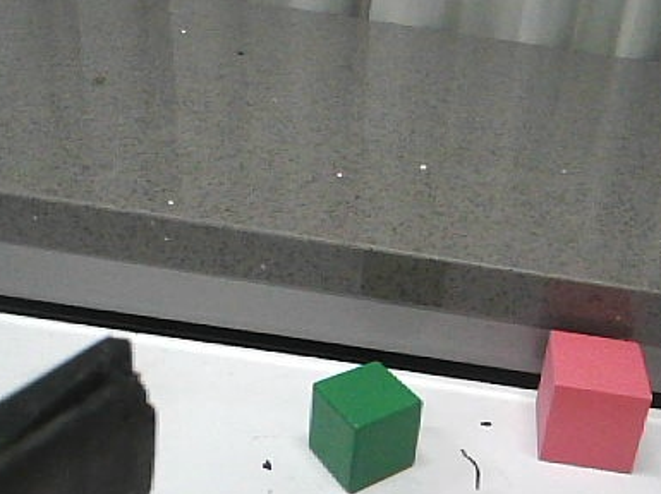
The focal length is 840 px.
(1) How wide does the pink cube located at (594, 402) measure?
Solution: Somewhere near 70 mm.
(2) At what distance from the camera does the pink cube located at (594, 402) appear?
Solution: The pink cube located at (594, 402) sits about 510 mm away.
